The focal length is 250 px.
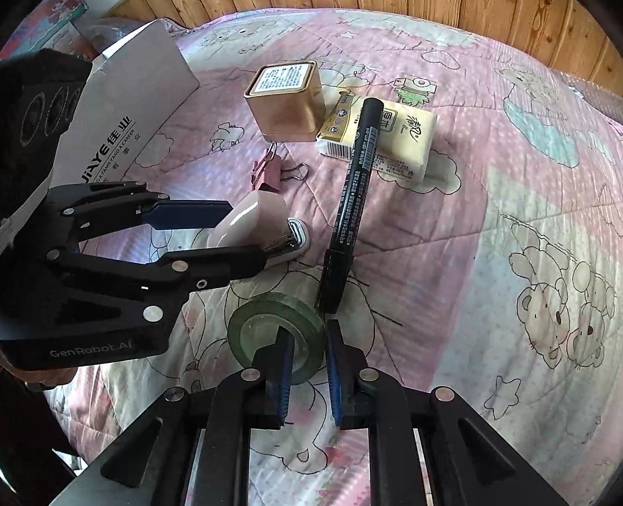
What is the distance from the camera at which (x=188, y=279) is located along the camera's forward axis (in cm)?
9.6

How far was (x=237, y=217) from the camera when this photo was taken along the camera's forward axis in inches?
4.92

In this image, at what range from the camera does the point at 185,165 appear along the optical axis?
0.200 metres

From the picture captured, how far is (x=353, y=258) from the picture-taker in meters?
0.146

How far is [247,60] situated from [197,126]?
133 mm

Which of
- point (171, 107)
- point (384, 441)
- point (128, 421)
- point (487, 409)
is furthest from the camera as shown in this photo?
point (171, 107)

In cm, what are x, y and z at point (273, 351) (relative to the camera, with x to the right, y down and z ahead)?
(-1.5, 3.9, 9.3)

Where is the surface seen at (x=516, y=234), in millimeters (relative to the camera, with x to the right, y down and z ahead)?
(144, -15, 131)

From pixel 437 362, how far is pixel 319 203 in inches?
4.82

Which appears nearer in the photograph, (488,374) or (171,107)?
(488,374)

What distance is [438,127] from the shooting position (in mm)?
168

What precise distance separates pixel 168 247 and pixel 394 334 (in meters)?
0.173

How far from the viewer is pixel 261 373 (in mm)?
78

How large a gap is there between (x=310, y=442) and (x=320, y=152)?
0.629 ft

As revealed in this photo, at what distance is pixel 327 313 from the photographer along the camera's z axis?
0.138m

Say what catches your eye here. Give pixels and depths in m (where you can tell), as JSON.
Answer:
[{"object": "green tape", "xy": [276, 338]}, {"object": "quilt", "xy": [511, 213], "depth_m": 0.136}, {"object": "tissue pack", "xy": [394, 144], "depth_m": 0.141}, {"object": "white box", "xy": [122, 124], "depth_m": 0.184}, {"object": "black marker", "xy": [355, 201], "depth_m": 0.133}]

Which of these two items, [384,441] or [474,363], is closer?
[384,441]

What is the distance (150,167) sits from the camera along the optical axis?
8.40 inches
